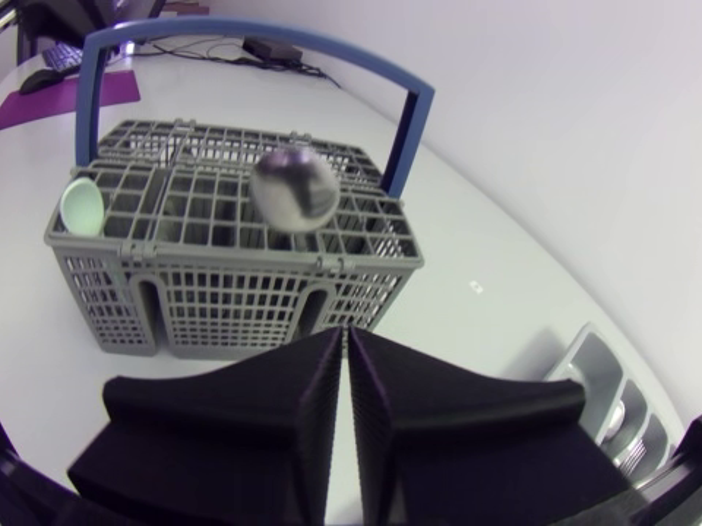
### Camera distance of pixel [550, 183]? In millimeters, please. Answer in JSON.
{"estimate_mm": 518}

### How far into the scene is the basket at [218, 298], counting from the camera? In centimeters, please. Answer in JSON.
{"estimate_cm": 17.4}

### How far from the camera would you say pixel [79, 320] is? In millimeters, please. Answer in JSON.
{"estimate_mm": 200}

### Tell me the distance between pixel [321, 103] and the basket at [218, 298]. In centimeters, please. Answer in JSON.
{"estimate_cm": 66.1}

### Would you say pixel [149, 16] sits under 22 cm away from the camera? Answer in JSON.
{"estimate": false}

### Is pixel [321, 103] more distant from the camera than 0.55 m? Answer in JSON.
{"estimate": true}

